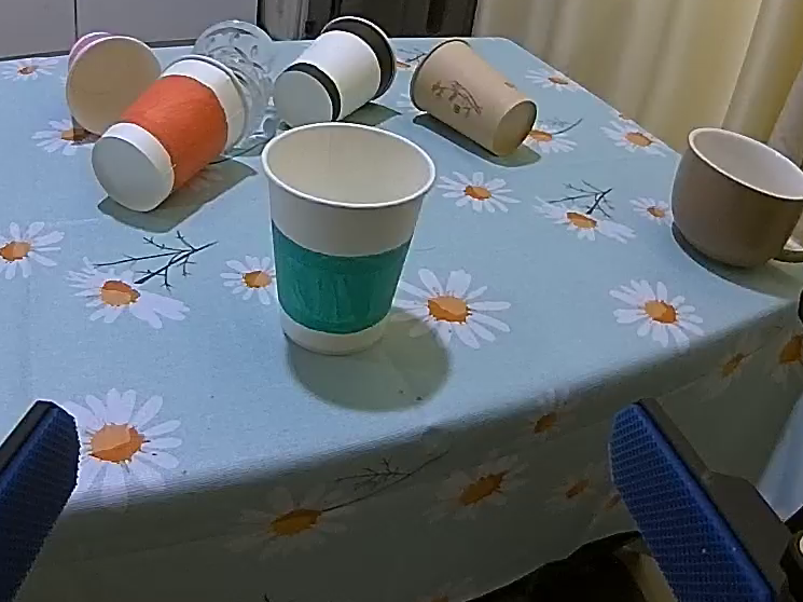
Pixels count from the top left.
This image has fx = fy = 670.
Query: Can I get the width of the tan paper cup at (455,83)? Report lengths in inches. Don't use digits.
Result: two inches
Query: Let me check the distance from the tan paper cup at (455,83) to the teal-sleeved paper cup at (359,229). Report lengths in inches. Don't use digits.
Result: eleven inches
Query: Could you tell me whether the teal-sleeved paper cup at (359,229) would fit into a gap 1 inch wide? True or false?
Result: false
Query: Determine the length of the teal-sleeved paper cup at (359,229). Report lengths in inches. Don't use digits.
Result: four inches
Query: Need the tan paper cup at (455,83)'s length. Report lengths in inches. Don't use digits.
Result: four inches
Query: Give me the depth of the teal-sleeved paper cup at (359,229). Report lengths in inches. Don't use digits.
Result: eleven inches
